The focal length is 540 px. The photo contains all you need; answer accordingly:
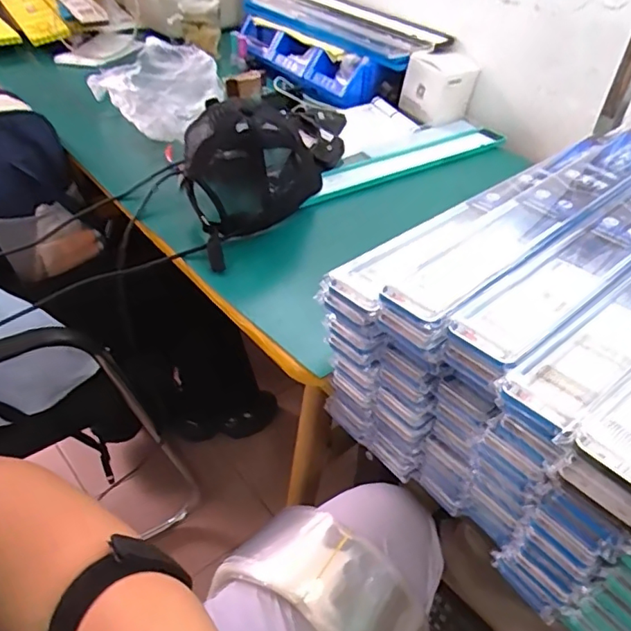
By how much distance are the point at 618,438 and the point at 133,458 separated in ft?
4.12

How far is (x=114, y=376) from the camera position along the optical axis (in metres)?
0.91

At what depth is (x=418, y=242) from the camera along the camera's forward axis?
503 mm

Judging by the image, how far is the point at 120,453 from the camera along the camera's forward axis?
133.1 centimetres

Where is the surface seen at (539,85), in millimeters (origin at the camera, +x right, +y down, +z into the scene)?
(387, -390, 964)

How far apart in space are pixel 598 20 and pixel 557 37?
76 millimetres

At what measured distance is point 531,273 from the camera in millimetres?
440

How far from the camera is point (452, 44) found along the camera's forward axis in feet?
3.53

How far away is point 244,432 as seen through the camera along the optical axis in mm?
1397

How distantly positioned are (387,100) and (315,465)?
0.73 m

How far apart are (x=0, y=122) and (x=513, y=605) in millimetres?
1146

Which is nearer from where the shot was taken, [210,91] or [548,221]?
[548,221]

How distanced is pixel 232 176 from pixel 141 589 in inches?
28.90

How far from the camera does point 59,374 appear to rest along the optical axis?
918 millimetres

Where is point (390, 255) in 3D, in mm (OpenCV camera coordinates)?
(69, -52, 497)

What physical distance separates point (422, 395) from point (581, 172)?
0.971 ft

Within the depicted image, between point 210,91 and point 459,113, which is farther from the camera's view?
point 459,113

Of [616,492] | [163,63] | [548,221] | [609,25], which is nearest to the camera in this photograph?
[616,492]

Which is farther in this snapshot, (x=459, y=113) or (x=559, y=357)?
(x=459, y=113)

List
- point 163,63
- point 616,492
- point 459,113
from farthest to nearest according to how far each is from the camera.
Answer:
1. point 459,113
2. point 163,63
3. point 616,492

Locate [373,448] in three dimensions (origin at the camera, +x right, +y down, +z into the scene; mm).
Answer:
(62, 140, 553)

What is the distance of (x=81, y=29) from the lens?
1574 millimetres

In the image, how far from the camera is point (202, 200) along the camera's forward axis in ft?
2.84
